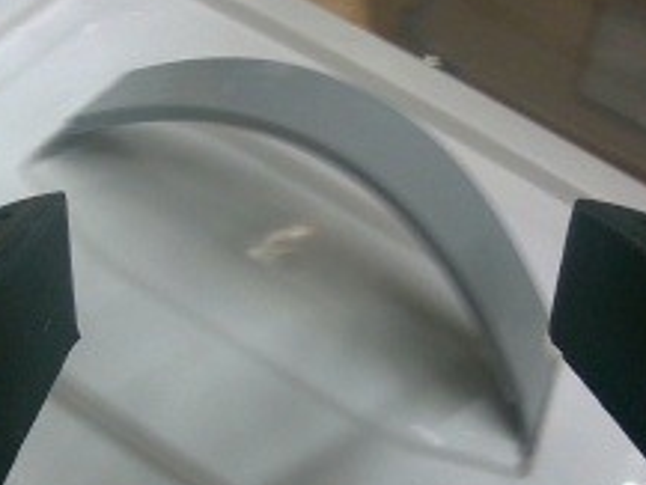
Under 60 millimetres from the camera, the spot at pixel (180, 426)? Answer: No.
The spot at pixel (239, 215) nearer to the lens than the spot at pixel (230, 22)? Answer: Yes.
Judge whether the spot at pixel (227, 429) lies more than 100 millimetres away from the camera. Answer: Yes.
